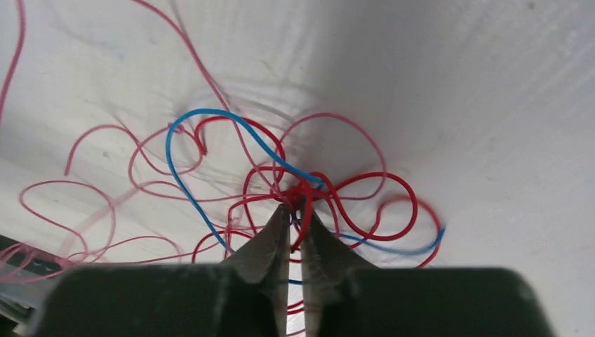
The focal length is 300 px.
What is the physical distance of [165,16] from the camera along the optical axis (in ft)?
0.31

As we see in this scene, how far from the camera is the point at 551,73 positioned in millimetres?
79

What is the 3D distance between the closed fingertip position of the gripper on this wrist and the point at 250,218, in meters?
0.03

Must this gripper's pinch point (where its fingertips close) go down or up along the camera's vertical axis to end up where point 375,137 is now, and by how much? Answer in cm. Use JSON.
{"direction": "up", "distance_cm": 3.0}

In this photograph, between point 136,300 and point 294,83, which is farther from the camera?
point 294,83

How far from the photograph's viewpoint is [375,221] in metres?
0.14

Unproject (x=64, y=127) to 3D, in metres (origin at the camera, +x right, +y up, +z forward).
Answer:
(-0.117, 0.022, 0.150)

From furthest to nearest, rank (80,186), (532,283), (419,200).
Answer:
(80,186) > (532,283) > (419,200)

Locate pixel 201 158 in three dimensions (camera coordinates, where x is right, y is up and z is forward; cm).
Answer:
(-4.5, 0.6, 14.1)

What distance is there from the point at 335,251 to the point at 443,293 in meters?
0.05

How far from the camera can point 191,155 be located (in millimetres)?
141

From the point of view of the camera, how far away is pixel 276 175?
0.448 ft

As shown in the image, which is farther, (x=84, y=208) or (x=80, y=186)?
(x=84, y=208)

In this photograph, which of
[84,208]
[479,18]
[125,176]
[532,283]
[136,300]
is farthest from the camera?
[84,208]

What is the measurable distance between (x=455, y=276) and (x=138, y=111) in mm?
133

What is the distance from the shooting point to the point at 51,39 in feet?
0.37

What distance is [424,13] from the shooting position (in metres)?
0.08

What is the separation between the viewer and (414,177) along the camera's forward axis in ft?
0.38

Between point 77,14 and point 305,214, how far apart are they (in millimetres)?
106

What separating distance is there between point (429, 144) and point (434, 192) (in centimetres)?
2.5

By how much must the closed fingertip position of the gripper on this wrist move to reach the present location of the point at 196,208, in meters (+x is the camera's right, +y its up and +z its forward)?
(-0.058, -0.004, 0.027)

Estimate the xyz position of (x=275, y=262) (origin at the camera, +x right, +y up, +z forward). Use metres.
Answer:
(-0.006, -0.023, 0.077)

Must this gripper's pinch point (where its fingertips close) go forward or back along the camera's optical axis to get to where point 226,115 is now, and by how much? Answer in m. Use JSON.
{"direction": "back", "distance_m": 0.033}

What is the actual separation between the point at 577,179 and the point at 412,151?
0.05 meters

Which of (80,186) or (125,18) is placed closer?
(125,18)

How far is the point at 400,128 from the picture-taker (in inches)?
4.03

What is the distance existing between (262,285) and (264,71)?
0.08 metres
